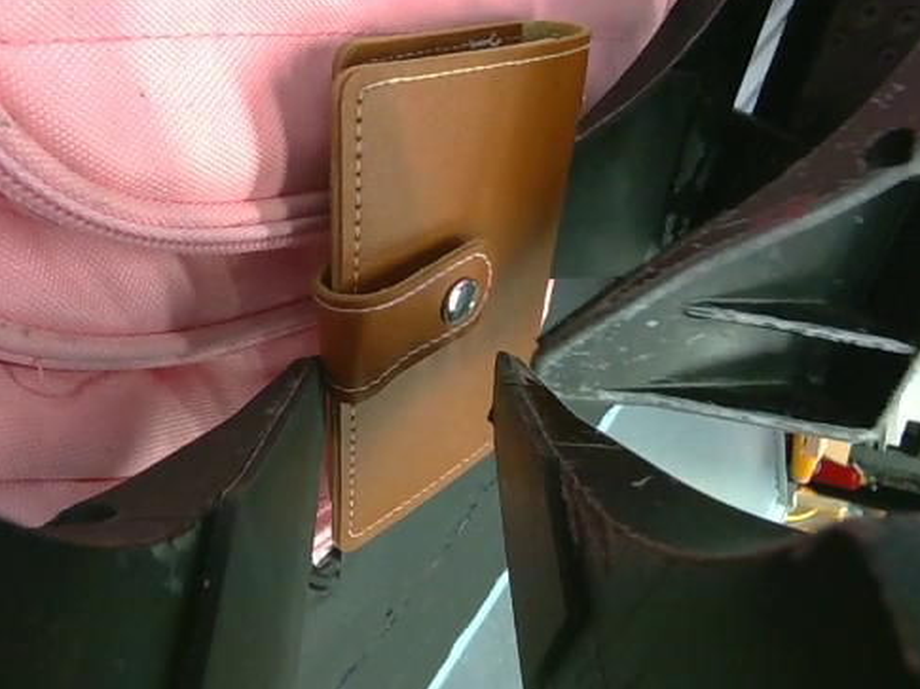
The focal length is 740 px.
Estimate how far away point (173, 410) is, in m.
0.15
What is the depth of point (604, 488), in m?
0.08
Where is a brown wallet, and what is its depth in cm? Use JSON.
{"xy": [454, 122], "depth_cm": 13.3}
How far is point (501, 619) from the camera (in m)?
0.38
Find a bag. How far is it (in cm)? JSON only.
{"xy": [65, 33], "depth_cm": 10.5}
